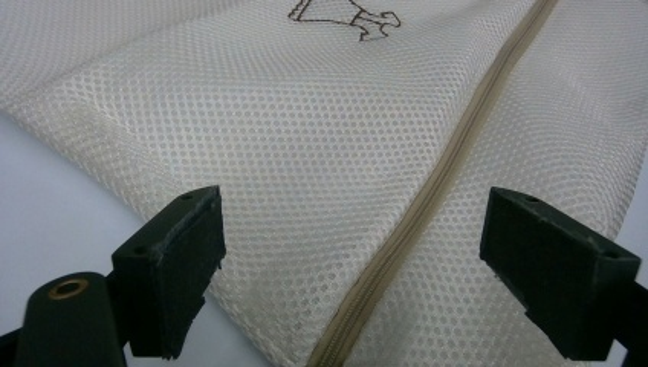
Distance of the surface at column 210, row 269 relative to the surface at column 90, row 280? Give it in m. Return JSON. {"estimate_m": 0.028}
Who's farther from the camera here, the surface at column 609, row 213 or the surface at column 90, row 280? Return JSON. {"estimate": "surface at column 609, row 213"}
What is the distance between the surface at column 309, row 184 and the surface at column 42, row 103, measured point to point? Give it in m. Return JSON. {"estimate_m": 0.145}
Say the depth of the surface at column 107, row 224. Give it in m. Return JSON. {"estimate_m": 0.147}
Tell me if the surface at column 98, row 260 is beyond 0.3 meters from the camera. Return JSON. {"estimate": false}
